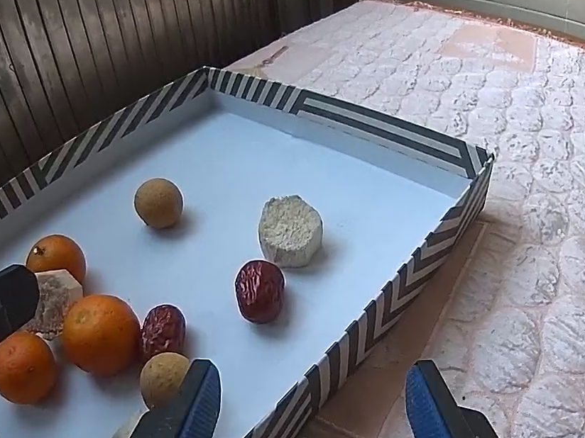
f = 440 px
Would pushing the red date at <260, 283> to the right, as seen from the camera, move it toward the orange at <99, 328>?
No
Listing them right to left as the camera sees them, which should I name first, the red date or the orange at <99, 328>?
The red date
